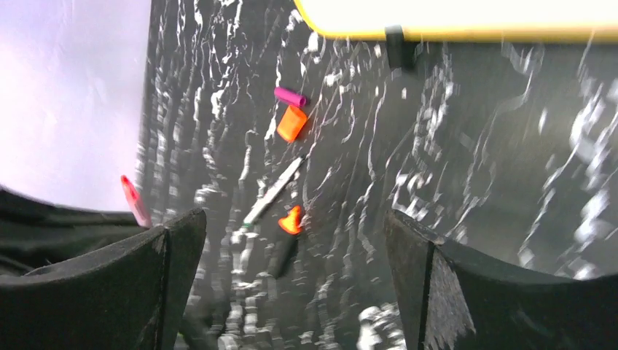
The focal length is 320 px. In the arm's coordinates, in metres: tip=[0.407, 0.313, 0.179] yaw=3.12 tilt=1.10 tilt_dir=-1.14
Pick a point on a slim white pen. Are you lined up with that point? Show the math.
Slim white pen: at (267, 200)
Spot straight below the gripper: (414, 206)
Gap right in the picture ≈ -0.179 m
Gap up in the picture ≈ 0.004 m
Picture right, in the arm's axes = (cos(yaw), sin(yaw)) = (cos(3.12), sin(3.12)) = (-1.000, 0.022)
Picture up, in the arm's axes = (-sin(yaw), cos(yaw)) = (-0.022, -1.000)
Move = gap right · picture right + gap up · picture up = -0.179 · (-1.000, 0.022) + 0.004 · (-0.022, -1.000) = (0.179, -0.008) m
Goal = tip + move = (0.407, 0.313) + (0.179, -0.008) = (0.586, 0.305) m
Length of the move = √(0.179² + (-0.008)²) = 0.179 m
Lined up (within 0.02 m)? 0.179 ≥ 0.02, so no
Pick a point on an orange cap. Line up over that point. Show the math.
Orange cap: at (294, 118)
Spot straight below the gripper: (414, 206)
Gap right in the picture ≈ -0.121 m
Gap up in the picture ≈ 0.091 m
Picture right, in the arm's axes = (cos(yaw), sin(yaw)) = (cos(3.12), sin(3.12)) = (-1.000, 0.022)
Picture up, in the arm's axes = (-sin(yaw), cos(yaw)) = (-0.022, -1.000)
Move = gap right · picture right + gap up · picture up = -0.121 · (-1.000, 0.022) + 0.091 · (-0.022, -1.000) = (0.119, -0.094) m
Goal = tip + move = (0.407, 0.313) + (0.119, -0.094) = (0.526, 0.219) m
Length of the move = √(0.119² + (-0.094)²) = 0.152 m
Lined up before the move (within 0.02 m)? 0.152 ≥ 0.02, so no
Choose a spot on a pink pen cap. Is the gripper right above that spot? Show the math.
Pink pen cap: at (292, 98)
Spot straight below the gripper: (414, 206)
Gap right in the picture ≈ -0.125 m
Gap up in the picture ≈ 0.113 m
Picture right, in the arm's axes = (cos(yaw), sin(yaw)) = (cos(3.12), sin(3.12)) = (-1.000, 0.022)
Picture up, in the arm's axes = (-sin(yaw), cos(yaw)) = (-0.022, -1.000)
Move = gap right · picture right + gap up · picture up = -0.125 · (-1.000, 0.022) + 0.113 · (-0.022, -1.000) = (0.123, -0.116) m
Goal = tip + move = (0.407, 0.313) + (0.123, -0.116) = (0.530, 0.197) m
Length of the move = √(0.123² + (-0.116)²) = 0.169 m
Lined up (within 0.02 m)? 0.169 ≥ 0.02, so no
